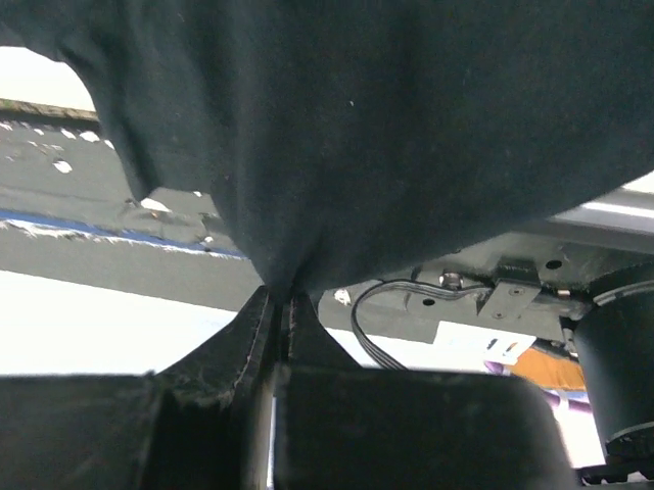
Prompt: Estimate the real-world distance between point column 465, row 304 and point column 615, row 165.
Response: Estimated: 93 mm.

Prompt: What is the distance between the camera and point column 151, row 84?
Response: Roughly 151 mm from the viewpoint.

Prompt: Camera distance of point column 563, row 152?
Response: That's 147 mm.

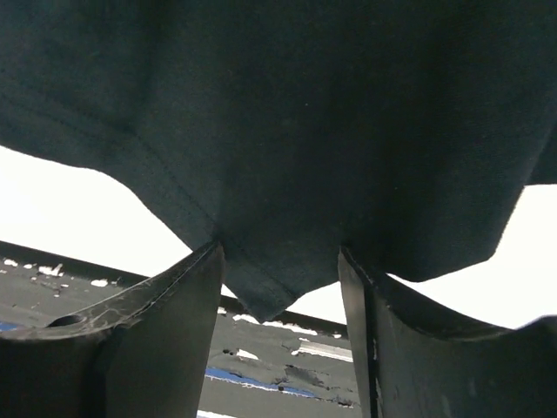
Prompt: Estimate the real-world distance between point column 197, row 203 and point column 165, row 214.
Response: Estimated: 15 mm.

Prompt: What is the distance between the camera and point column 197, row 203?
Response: Roughly 137 mm from the viewpoint.

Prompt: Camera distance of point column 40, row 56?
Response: That's 103 mm.

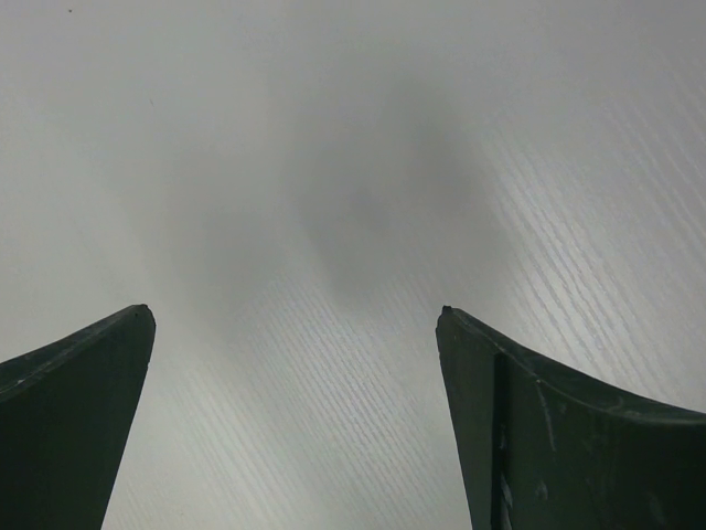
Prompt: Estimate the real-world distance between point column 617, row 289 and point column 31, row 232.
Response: Estimated: 307 mm.

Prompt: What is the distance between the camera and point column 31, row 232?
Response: Roughly 264 mm from the viewpoint.

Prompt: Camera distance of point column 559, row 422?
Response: That's 77 mm.

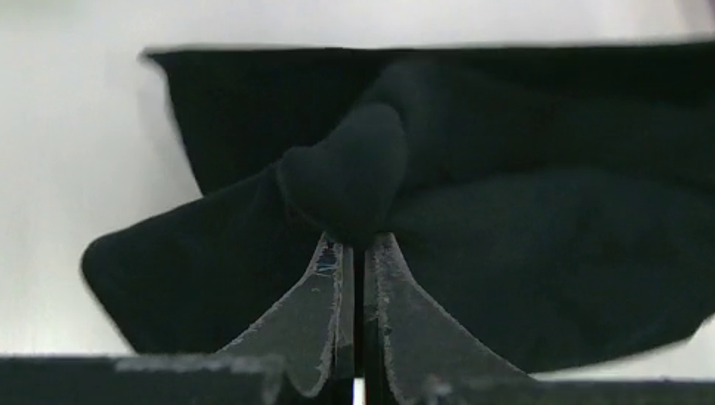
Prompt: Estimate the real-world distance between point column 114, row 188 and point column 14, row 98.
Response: Estimated: 83 mm.

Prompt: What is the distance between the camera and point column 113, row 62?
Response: Roughly 422 mm from the viewpoint.

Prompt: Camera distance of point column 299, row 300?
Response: That's 98 mm.

